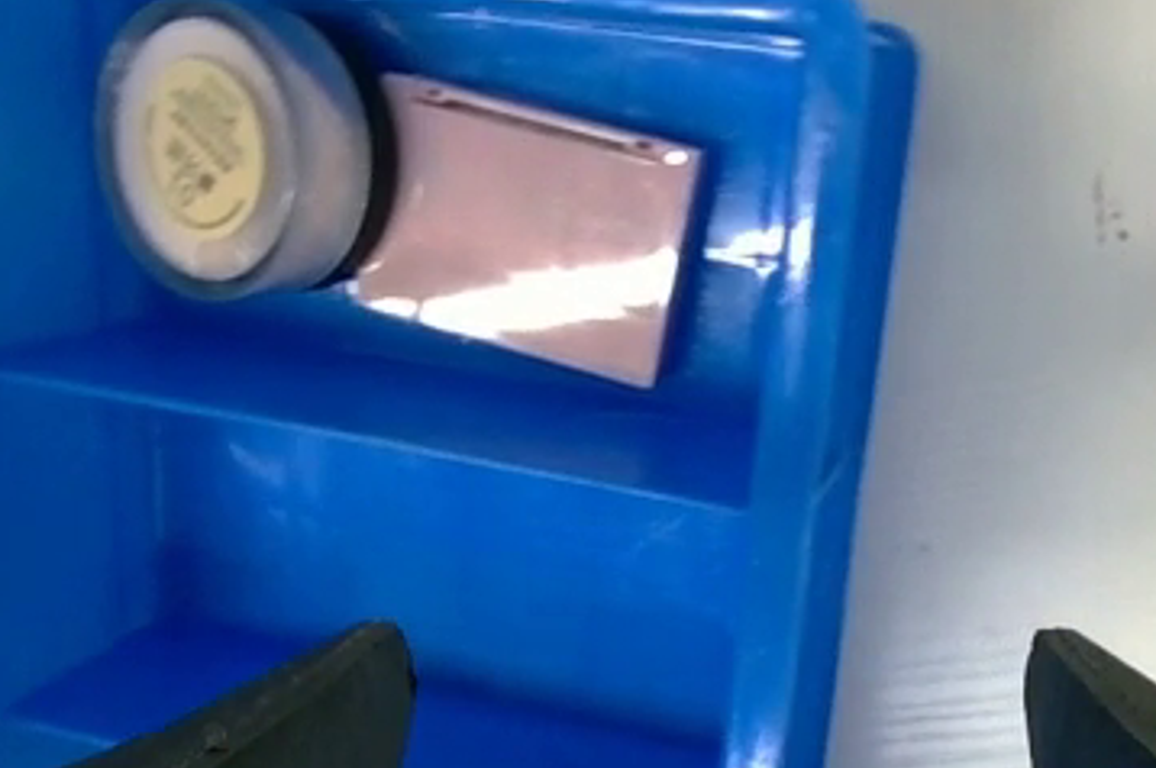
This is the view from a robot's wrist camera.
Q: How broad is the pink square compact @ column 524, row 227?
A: 6.5 centimeters.
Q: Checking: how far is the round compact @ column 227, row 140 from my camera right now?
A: 25.5 centimeters.
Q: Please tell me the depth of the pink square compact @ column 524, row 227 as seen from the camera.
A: 26.8 centimeters.
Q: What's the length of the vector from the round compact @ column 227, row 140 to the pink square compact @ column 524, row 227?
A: 6.1 centimeters.
